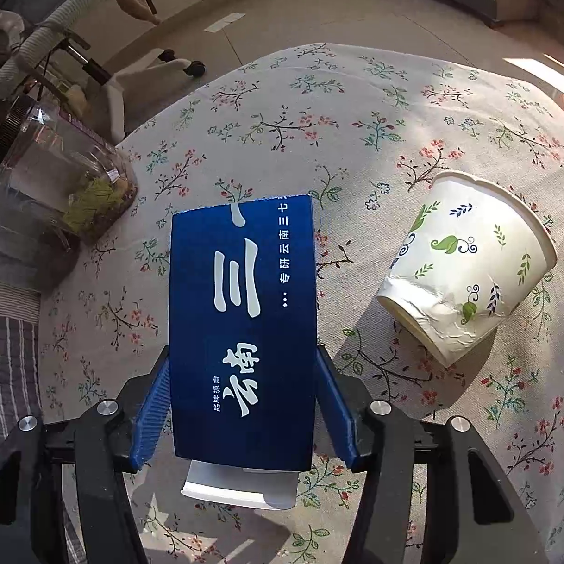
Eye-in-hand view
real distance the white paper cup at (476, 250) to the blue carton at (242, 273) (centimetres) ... 10.0
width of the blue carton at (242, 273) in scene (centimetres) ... 5.4
